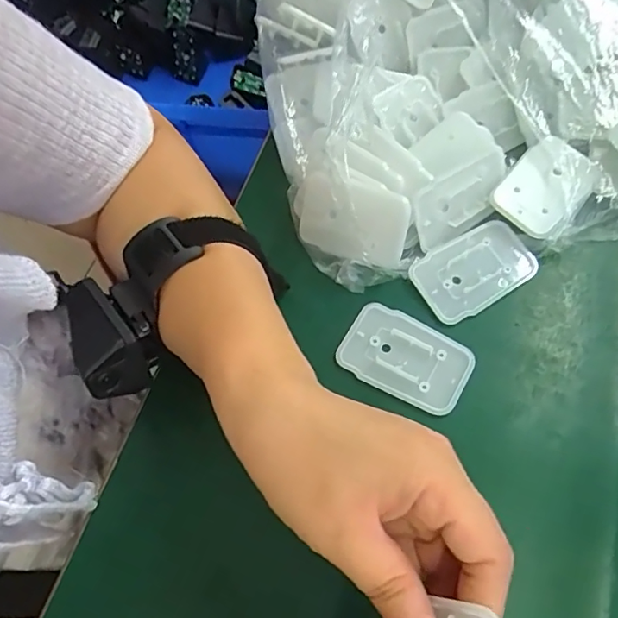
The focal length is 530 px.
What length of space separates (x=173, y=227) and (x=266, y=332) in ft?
0.242

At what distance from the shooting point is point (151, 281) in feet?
0.841

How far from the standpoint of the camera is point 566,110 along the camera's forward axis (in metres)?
0.302

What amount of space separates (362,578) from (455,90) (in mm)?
293

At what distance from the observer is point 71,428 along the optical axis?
31.2cm

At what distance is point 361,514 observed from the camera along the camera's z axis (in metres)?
0.180

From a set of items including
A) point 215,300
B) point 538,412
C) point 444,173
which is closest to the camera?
point 215,300

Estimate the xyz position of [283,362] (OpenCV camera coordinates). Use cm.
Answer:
(-1.0, 2.3, 22.2)

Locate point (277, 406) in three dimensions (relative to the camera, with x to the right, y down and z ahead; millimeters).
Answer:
(-11, 36, 199)

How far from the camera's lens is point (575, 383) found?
0.271 metres

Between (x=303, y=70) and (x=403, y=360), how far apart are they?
0.207 m

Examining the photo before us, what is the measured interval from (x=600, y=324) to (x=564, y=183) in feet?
0.283

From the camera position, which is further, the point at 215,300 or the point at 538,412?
the point at 538,412

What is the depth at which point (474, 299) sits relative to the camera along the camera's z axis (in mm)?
294

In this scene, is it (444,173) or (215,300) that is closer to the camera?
(215,300)

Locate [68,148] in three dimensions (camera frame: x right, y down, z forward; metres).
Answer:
(-0.111, -0.074, 0.256)

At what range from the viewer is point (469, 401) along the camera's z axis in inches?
10.87

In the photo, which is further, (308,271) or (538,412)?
(308,271)

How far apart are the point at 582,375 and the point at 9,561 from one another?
31.0cm

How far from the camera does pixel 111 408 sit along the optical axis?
0.341 m

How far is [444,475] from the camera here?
0.180 m

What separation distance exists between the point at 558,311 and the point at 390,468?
166 millimetres

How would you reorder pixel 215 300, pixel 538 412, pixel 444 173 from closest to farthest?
pixel 215 300 < pixel 538 412 < pixel 444 173
